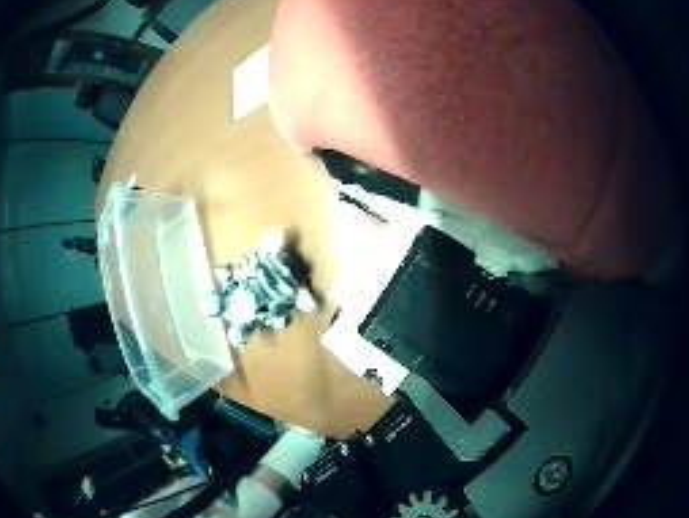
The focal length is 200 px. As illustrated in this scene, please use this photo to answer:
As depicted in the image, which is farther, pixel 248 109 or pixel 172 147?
pixel 172 147

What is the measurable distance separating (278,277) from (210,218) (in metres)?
0.238

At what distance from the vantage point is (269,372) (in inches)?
13.41

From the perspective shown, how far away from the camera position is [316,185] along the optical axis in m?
0.266

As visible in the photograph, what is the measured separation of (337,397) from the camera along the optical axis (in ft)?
0.969

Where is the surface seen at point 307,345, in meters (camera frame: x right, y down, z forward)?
(-0.055, 0.138, 0.302)

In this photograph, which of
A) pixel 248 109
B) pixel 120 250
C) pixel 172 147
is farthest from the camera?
pixel 172 147

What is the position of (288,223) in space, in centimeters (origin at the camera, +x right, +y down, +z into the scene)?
(-8.0, -5.2, 28.7)

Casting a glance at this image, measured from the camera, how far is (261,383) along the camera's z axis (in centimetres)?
35.4

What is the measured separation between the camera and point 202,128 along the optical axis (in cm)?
33.4

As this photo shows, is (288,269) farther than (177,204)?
No

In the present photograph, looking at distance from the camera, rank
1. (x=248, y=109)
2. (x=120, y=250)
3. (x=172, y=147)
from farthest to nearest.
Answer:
(x=172, y=147), (x=248, y=109), (x=120, y=250)

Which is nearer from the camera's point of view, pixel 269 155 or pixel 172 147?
pixel 269 155

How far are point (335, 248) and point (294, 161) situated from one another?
14.0 centimetres

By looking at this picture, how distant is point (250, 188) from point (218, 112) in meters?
0.215

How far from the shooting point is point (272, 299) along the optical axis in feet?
0.798

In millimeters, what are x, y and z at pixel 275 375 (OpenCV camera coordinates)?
(-124, 223, 336)

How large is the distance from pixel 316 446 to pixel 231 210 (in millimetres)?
526

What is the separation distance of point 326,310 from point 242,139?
324mm

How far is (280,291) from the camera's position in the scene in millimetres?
246

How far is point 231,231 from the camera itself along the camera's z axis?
32.8 cm

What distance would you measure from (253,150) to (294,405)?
1.557ft

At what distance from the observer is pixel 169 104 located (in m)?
0.383
